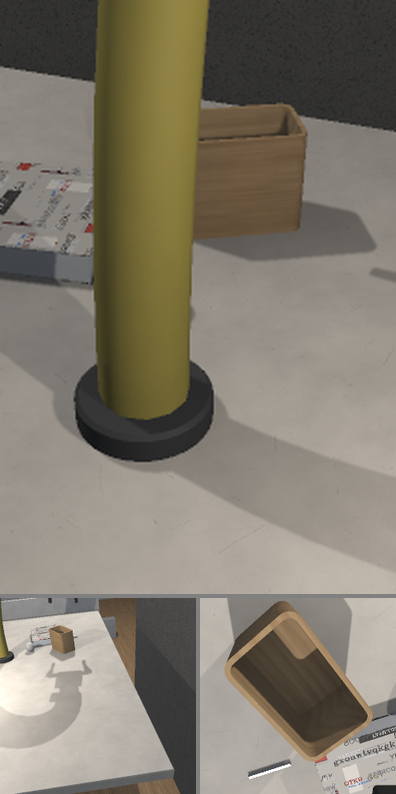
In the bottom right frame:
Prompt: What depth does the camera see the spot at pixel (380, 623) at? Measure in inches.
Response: 12.0 inches.

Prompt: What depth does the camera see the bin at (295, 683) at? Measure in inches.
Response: 12.4 inches.

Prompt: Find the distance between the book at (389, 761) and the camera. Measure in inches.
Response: 13.1 inches.

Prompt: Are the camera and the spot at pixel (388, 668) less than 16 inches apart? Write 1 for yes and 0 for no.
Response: 1

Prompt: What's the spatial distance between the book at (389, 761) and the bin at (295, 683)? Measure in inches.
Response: 5.3 inches.

